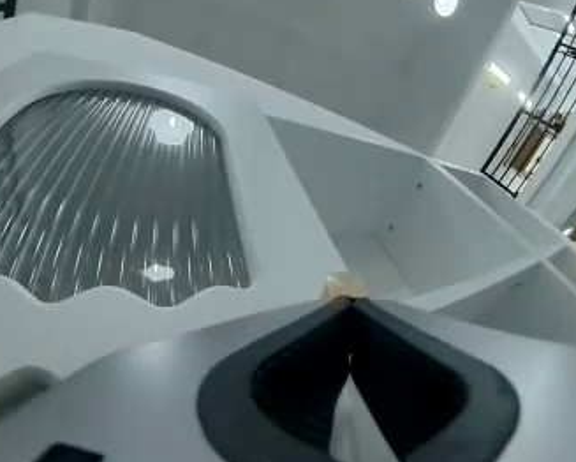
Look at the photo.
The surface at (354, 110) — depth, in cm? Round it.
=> 492cm
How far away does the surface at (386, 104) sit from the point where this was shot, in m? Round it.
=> 4.84m
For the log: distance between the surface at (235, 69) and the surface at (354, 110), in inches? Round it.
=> 98in
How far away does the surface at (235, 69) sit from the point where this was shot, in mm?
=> 4066mm
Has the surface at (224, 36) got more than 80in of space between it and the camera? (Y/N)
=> Y
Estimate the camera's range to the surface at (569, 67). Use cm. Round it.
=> 242cm
